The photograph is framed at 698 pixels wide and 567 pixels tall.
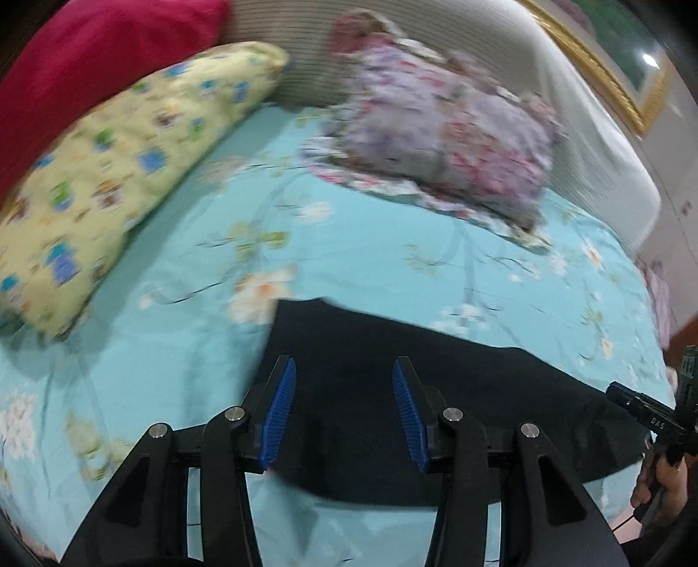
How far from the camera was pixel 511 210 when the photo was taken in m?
0.391

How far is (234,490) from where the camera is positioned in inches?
1.80

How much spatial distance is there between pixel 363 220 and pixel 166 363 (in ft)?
0.879

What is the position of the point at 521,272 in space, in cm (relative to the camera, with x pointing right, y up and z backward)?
(27.7, 3.1, -35.6)

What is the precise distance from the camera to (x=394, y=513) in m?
0.163

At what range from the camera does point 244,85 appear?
0.283 metres

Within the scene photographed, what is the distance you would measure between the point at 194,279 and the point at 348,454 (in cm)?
20.5

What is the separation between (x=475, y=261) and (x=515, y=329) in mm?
111

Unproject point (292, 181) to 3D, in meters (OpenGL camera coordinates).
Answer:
(-0.069, 0.148, -0.334)

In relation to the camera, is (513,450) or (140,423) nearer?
(513,450)

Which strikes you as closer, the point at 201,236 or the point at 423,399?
the point at 423,399

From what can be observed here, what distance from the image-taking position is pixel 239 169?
1.061 ft

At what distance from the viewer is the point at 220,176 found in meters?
0.310

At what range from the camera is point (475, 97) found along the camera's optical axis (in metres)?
0.299

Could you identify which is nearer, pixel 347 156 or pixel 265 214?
pixel 265 214

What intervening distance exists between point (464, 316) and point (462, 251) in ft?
0.353

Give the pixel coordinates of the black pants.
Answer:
(436,384)

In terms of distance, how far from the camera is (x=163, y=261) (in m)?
0.230
